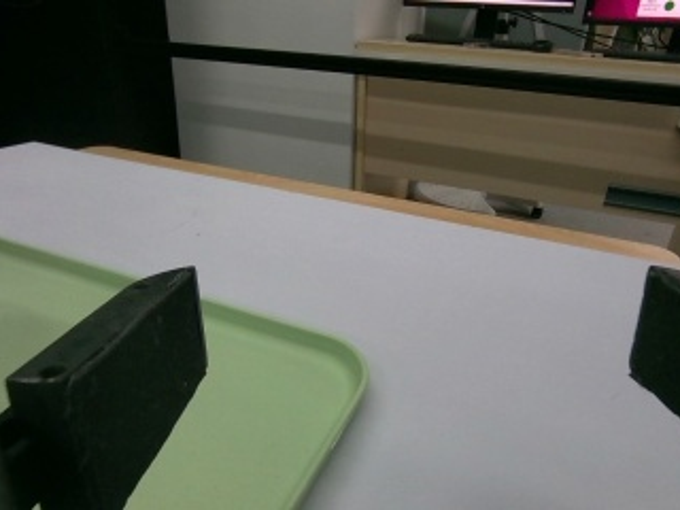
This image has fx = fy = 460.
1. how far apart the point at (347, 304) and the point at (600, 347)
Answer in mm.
About 157 millimeters, straight-line.
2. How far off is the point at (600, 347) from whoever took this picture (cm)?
That's 26.4 centimeters.
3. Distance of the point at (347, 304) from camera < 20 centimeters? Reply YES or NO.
NO
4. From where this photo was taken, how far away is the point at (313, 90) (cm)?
146.5 centimeters, roughly.
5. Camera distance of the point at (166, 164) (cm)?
Estimated at 67.5 centimeters.
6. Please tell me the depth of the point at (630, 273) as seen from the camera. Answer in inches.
I'd estimate 13.7 inches.
